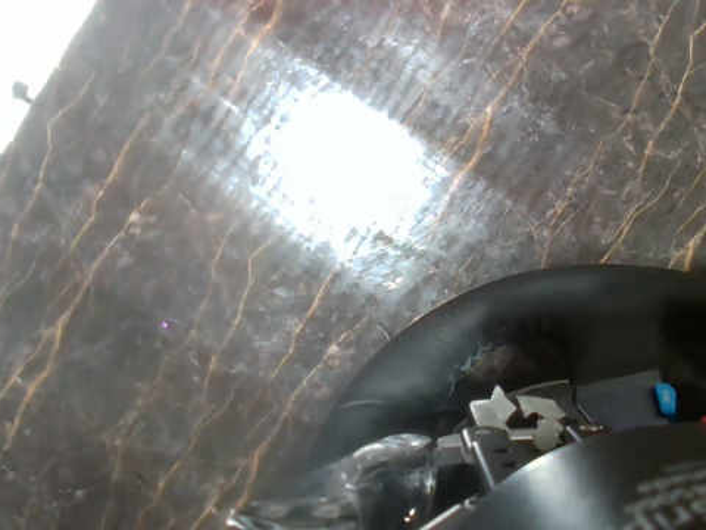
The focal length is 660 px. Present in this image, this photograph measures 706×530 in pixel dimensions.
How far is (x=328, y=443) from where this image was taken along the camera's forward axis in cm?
28.0

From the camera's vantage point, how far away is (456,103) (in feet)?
1.311

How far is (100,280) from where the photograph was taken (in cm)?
42.6

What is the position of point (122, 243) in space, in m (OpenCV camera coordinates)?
(-0.142, -0.013, 0.423)

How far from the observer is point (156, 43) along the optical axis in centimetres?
41.5

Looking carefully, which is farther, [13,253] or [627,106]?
[13,253]

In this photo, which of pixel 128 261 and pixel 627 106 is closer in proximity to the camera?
pixel 627 106

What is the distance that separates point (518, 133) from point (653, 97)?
82mm

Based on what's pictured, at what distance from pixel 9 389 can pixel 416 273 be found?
10.47 inches

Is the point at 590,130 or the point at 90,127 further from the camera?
the point at 90,127

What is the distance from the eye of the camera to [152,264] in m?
0.422

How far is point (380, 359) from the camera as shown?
0.974 feet

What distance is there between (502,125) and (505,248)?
0.074m

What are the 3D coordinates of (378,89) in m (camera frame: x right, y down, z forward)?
(0.016, -0.106, 0.403)

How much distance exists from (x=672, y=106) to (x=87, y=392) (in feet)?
1.309

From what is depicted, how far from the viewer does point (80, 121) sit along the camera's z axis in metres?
0.422

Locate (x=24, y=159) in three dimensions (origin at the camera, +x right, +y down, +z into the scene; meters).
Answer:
(-0.201, -0.065, 0.426)

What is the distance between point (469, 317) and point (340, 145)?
0.153 m

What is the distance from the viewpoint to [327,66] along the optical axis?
40.6cm

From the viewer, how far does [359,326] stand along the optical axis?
41.3 centimetres

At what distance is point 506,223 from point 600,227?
5.7cm
